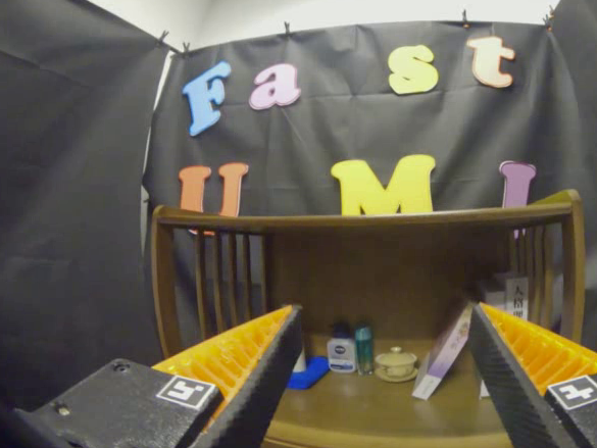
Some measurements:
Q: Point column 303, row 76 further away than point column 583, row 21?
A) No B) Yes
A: B) Yes
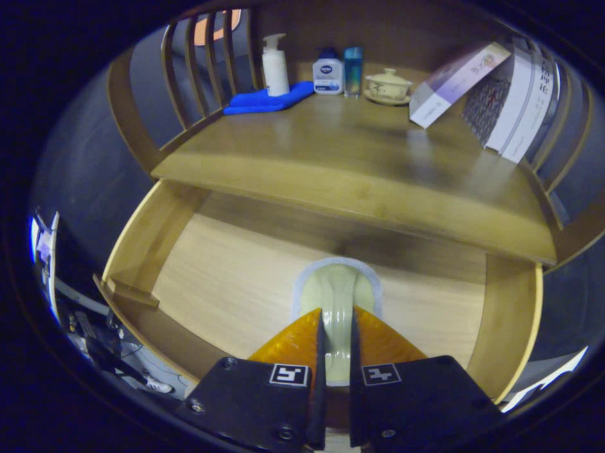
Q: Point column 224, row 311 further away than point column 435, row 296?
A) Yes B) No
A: A) Yes
